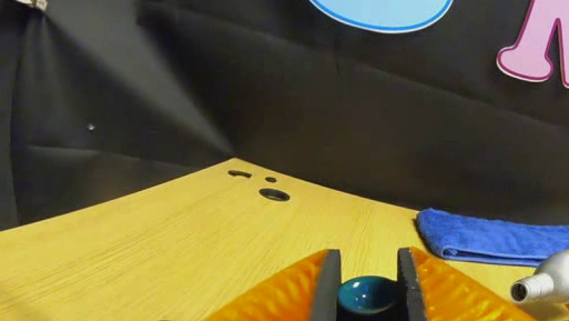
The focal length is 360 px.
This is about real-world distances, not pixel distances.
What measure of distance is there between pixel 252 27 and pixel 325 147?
0.967 ft

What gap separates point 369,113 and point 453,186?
0.23 metres

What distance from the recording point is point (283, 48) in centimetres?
61.6

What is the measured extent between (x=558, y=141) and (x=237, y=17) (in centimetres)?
68.1

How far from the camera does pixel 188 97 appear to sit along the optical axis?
69.8 centimetres

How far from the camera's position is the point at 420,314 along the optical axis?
0.09m

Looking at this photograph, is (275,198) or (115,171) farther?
(115,171)

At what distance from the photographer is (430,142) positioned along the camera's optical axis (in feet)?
2.03

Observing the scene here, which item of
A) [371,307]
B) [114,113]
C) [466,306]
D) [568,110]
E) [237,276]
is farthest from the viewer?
[114,113]

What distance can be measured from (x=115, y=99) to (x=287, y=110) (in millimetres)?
349

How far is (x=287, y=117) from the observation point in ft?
2.24

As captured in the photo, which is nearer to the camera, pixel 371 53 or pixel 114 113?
pixel 371 53

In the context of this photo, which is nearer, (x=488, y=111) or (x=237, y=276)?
(x=237, y=276)

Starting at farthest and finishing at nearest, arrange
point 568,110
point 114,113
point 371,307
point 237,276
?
point 114,113 > point 568,110 > point 237,276 > point 371,307

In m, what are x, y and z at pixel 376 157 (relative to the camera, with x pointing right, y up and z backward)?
(0.175, 0.005, -0.666)

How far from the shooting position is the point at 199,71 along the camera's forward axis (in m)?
0.67

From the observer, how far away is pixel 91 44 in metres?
0.58

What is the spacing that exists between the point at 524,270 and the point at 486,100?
0.35 m

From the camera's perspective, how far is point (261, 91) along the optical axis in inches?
26.27

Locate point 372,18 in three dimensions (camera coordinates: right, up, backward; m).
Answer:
(0.145, 0.275, -0.547)

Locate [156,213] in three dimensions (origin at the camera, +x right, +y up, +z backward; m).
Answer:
(-0.164, -0.082, -0.432)

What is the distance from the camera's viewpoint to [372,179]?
2.267ft

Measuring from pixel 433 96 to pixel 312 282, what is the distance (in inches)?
21.57
